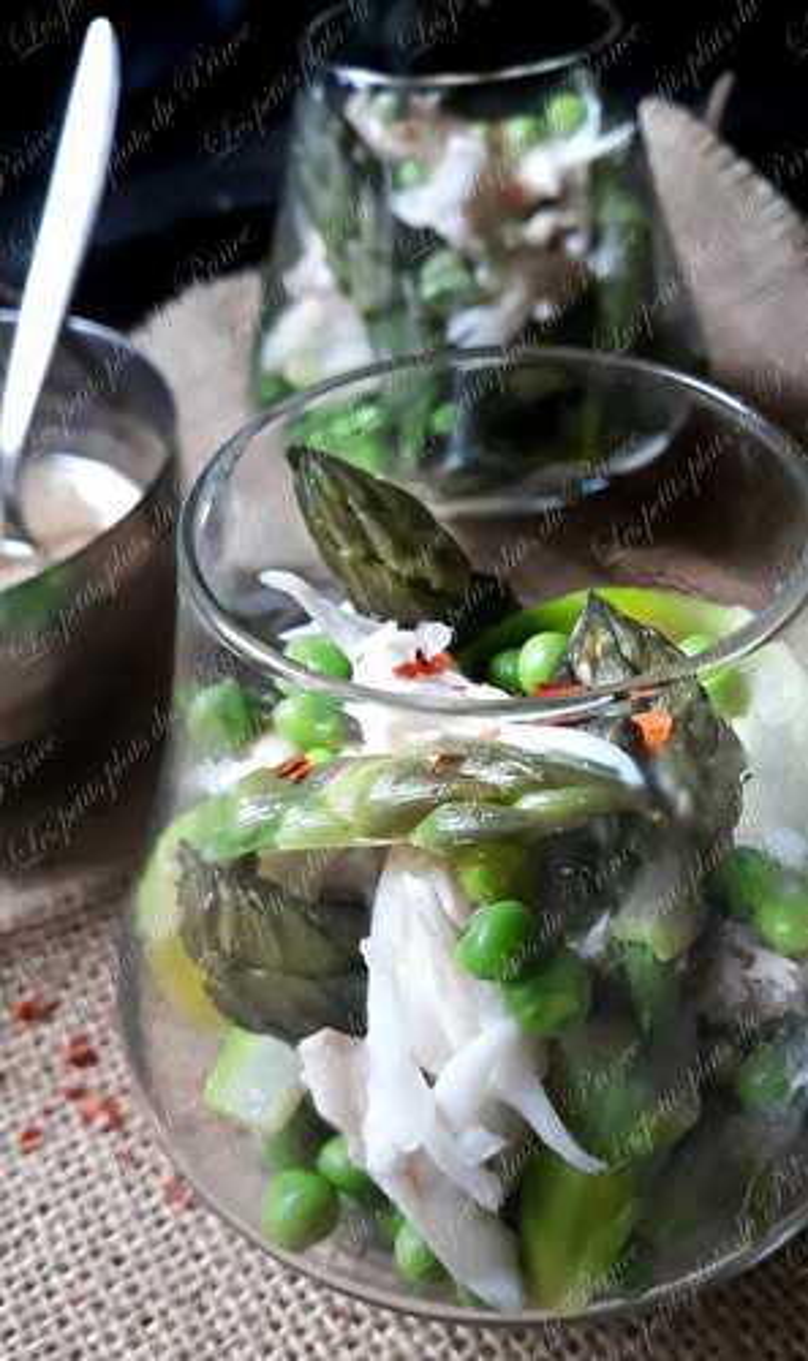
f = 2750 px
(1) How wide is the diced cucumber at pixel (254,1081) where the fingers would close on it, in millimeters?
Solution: Somewhere near 12 mm.
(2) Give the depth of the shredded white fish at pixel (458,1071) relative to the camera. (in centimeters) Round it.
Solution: Estimated at 30 cm.
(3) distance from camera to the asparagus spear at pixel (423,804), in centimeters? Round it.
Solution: Depth: 30 cm.
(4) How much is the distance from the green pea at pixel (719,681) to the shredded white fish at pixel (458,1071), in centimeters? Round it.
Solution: Somewhere around 5 cm.
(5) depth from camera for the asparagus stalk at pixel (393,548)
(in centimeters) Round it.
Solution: Looks like 36 cm.
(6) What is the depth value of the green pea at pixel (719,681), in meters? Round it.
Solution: It's 0.31 m away.
